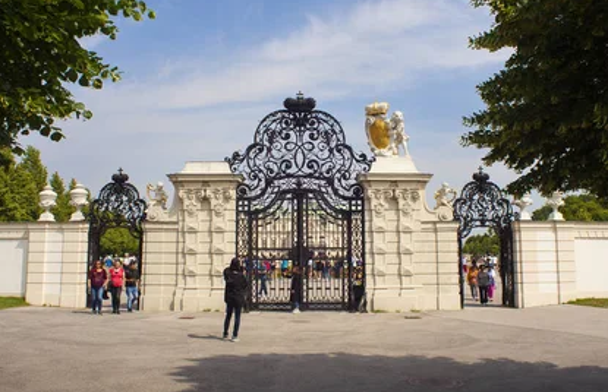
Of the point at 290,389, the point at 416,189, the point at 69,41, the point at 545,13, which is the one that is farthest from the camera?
the point at 416,189

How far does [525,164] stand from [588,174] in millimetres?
695

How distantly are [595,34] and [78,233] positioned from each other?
17.6 metres

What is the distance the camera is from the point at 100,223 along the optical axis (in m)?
19.7

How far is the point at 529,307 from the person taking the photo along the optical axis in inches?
738

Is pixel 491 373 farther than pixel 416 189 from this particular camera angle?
No

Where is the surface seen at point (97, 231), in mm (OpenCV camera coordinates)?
(-6597, 1143, 19707)

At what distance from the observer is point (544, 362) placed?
9.99 meters

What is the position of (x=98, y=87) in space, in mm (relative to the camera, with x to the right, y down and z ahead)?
(-2448, -1305, 7318)

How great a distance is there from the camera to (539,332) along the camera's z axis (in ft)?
43.5

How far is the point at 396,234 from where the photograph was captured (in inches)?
728

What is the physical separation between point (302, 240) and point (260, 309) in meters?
2.44

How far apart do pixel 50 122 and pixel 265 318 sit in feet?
35.6

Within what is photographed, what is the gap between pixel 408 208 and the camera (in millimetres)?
18517

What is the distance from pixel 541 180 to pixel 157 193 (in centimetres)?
1456

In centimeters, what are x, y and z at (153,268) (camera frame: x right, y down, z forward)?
(-455, 219, 1861)

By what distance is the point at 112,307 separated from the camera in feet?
65.5

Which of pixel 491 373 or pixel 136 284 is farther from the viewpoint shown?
pixel 136 284

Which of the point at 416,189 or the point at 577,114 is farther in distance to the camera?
the point at 416,189

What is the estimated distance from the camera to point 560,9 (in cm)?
514

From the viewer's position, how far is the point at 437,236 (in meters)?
18.7

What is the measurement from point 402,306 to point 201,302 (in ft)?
19.3

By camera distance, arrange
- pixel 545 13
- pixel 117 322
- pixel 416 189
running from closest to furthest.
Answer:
pixel 545 13
pixel 117 322
pixel 416 189
